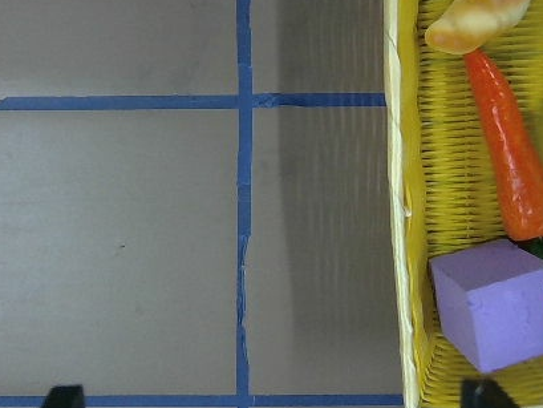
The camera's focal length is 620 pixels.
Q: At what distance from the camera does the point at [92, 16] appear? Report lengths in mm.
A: 418
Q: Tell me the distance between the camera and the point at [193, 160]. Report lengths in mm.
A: 446
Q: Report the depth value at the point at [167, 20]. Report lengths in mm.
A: 422
